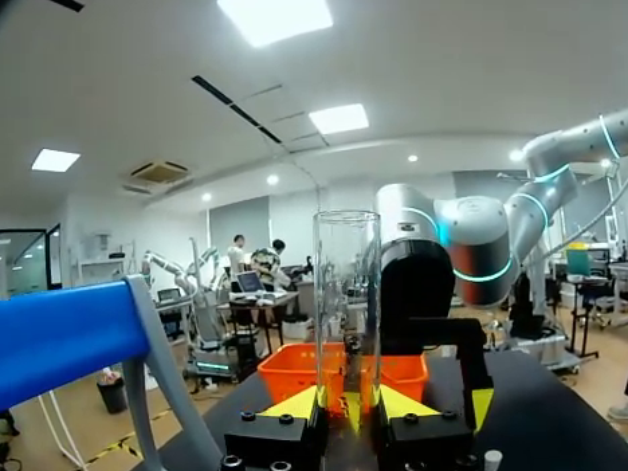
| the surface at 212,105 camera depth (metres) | 2.46 |
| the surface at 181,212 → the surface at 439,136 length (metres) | 5.14 |
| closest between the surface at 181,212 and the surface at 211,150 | surface at 211,150 |
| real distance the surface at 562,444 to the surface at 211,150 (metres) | 3.99 |
